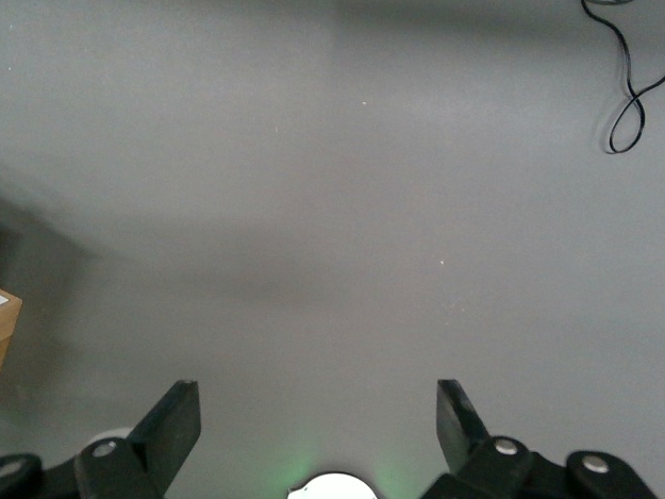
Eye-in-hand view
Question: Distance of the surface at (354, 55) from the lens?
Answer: Approx. 21.7 inches

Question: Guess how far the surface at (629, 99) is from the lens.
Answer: Approx. 21.1 inches

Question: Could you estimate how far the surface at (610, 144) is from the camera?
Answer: Approx. 21.4 inches

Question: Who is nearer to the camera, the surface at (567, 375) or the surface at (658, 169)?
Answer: The surface at (658, 169)

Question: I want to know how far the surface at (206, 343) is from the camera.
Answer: Approx. 27.4 inches

